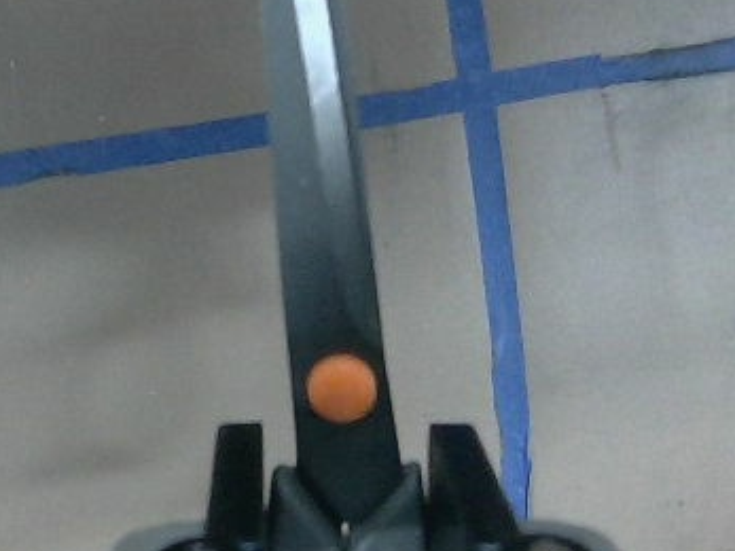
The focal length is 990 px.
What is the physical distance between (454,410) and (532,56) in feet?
0.371

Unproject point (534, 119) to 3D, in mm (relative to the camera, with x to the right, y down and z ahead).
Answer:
(50, -47, 300)

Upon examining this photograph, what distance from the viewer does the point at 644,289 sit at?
32.0 centimetres

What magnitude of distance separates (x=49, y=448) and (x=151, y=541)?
0.205m

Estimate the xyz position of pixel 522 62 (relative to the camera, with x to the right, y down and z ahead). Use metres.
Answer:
(0.045, -0.063, 0.295)

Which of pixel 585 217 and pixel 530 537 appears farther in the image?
pixel 585 217

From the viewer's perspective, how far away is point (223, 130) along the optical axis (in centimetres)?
28.9

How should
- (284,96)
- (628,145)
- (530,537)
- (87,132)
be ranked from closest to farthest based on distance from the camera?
(530,537), (284,96), (87,132), (628,145)

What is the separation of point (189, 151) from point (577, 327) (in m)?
0.133

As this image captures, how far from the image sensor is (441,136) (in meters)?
0.298

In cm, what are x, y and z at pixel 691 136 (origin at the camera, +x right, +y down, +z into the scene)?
(9.7, -4.2, 30.8)

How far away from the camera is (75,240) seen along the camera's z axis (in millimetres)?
292

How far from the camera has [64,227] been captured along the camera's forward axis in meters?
0.291

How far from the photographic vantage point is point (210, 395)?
0.311m

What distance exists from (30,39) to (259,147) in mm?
73

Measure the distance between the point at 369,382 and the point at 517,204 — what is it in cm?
16.5

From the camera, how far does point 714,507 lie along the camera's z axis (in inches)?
13.58

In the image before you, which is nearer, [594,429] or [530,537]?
[530,537]

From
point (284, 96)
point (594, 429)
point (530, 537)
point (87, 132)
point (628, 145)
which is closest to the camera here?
point (530, 537)

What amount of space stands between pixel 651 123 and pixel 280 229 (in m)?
0.189

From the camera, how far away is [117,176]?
0.289m

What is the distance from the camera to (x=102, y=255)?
0.966ft

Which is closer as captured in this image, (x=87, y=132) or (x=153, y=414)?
(x=87, y=132)
